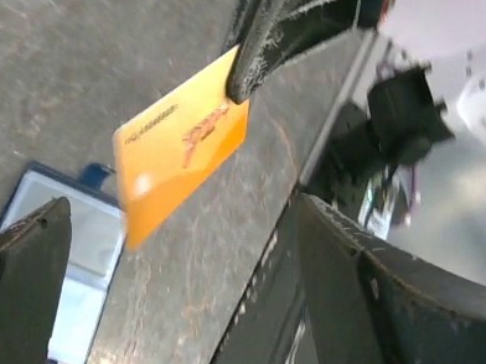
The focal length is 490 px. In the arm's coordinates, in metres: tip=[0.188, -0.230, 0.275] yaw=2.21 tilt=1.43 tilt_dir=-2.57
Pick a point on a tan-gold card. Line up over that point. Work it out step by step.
Tan-gold card: at (181, 145)
Where the gripper would land: (145, 242)
Offset right in the image ≈ 0.007 m
Offset up in the image ≈ 0.032 m
Image right, in the arm's axes = (cos(yaw), sin(yaw)) = (cos(2.21), sin(2.21)) = (-0.597, 0.803)
Image up, in the arm's axes = (-sin(yaw), cos(yaw)) = (-0.803, -0.597)
Move = offset right × image right + offset up × image up = 0.007 × (-0.597, 0.803) + 0.032 × (-0.803, -0.597) = (-0.030, -0.013) m
New position = tip + move = (0.188, -0.230) + (-0.030, -0.013) = (0.158, -0.243) m
Length of the move = √((-0.030)² + (-0.013)²) = 0.033 m
Lined up to begin with (within 0.02 m)? 0.033 ≥ 0.02, so no
